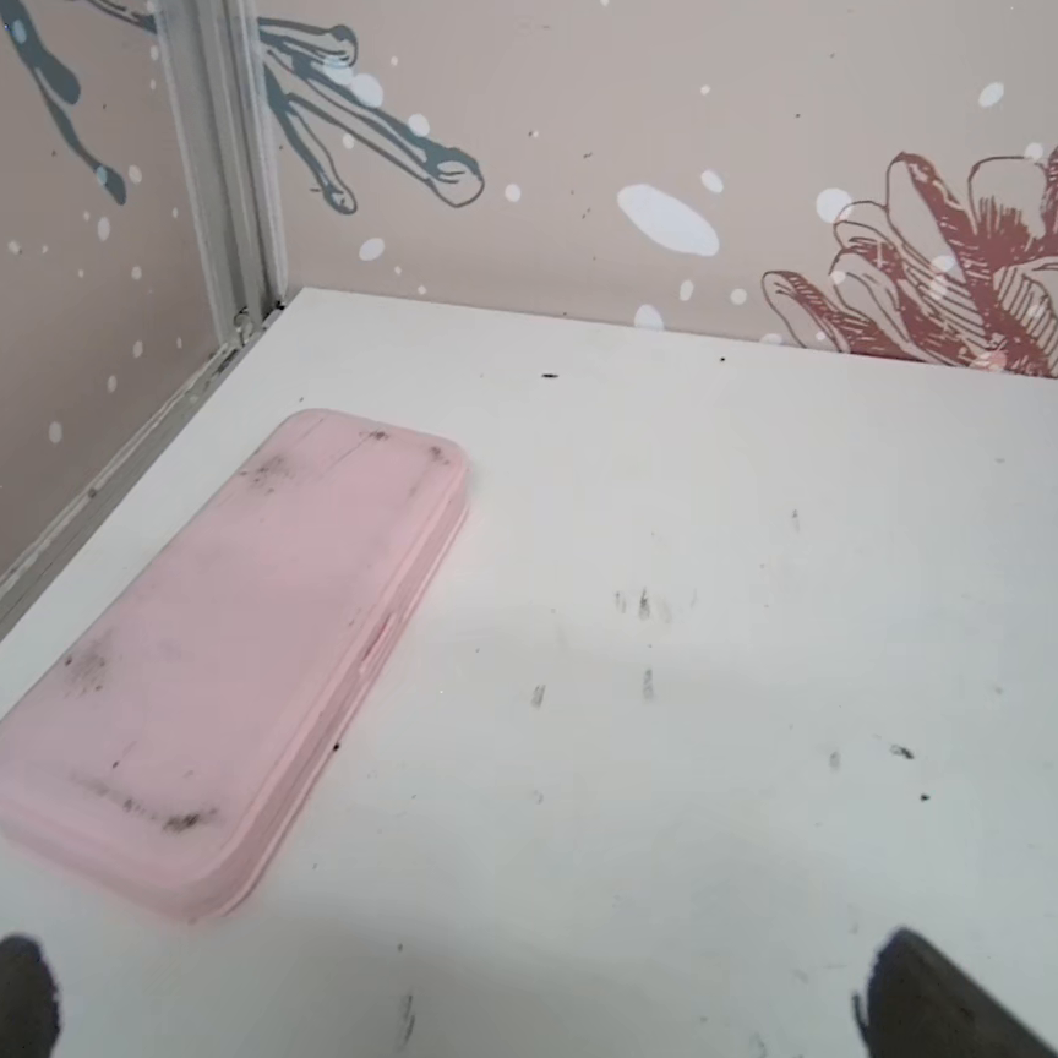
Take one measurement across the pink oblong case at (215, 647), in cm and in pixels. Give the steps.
True span ≈ 19.7 cm
Opposite edges: (84, 875), (349, 415)
Span in pixels = √((349 − 84)² + (875 − 415)²) = 531 px
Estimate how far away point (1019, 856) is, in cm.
24.7
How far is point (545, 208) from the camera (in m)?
0.51
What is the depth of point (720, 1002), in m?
0.22
